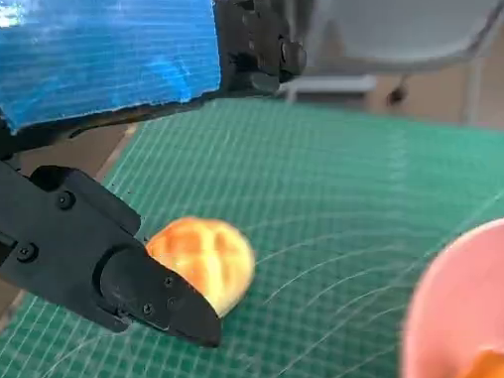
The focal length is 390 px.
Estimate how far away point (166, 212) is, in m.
0.34
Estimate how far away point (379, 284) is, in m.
0.28
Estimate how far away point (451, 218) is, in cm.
32.3
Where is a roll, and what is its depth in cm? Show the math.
Position in the image: (202, 263)
Edges: (171, 222), (247, 290)
Size in pixels = sqrt((247 - 171)^2 + (290 - 222)^2) = 102 px
Physical size: about 7.1 cm
Depth = focal length * physical size / size in pixels = 390 * 7.1 / 102 = 27.1 cm
